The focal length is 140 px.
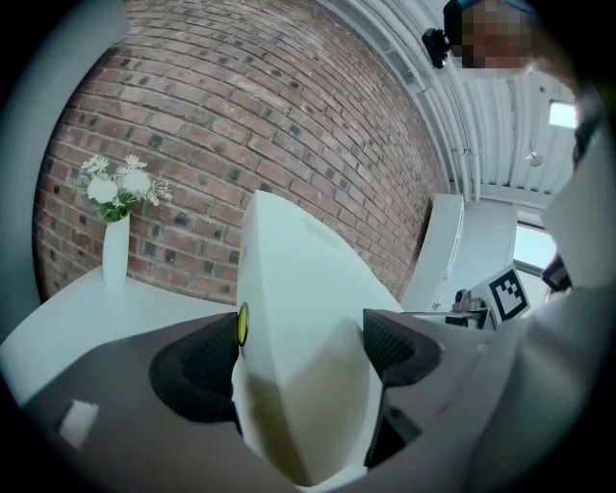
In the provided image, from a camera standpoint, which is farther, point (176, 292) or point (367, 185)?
point (367, 185)

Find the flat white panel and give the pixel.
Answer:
(297, 319)

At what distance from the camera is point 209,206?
0.364 meters

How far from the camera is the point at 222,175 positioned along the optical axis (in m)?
0.362

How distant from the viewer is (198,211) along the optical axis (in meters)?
0.353

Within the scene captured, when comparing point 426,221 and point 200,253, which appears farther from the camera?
point 426,221

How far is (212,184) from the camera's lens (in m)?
0.354

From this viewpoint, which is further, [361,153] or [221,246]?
[361,153]

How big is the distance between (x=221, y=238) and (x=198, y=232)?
7.0 cm

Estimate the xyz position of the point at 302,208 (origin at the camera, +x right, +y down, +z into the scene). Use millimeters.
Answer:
(-9, -126, 511)

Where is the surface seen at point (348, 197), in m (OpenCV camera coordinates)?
(0.191, -0.201, 0.606)

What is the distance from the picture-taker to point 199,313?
347mm

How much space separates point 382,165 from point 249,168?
2.226ft

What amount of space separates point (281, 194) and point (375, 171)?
524 mm

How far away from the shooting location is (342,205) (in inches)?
23.43

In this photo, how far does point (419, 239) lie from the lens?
3.735 feet

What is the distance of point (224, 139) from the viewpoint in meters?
0.335

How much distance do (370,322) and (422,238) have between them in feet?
5.035
